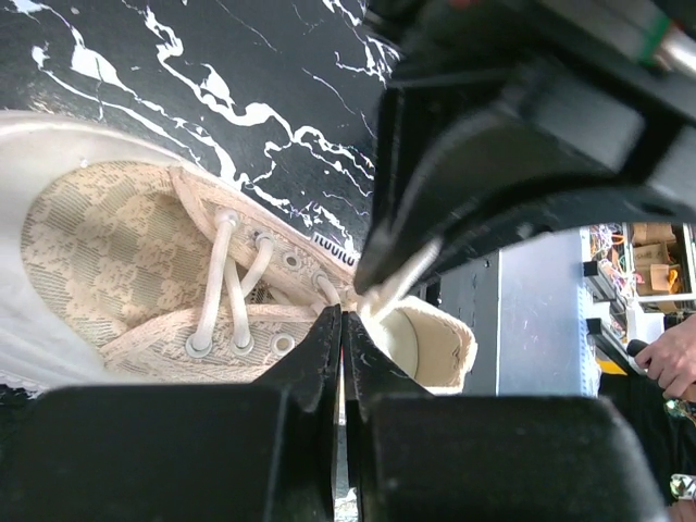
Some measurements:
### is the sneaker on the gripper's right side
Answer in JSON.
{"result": false}

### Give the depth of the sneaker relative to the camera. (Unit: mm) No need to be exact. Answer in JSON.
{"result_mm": 155}

